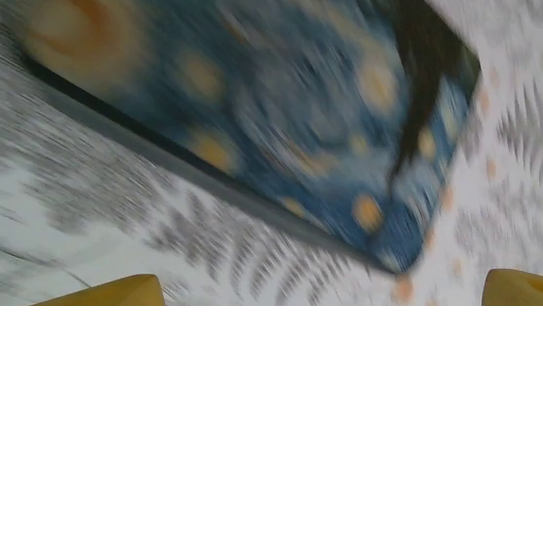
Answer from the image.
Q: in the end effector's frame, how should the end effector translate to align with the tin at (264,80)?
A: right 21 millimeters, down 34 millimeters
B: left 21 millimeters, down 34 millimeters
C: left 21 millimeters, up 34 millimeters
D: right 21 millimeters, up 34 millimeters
C
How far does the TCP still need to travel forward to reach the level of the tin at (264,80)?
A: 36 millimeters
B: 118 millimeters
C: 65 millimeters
C
